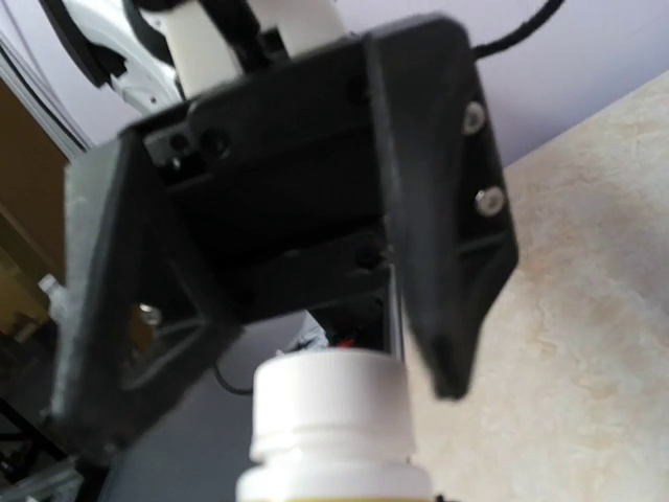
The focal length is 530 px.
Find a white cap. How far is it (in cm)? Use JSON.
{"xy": [328, 397], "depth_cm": 8.0}
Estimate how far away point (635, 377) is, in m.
0.29
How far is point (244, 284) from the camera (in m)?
0.15
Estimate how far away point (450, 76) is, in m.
0.10
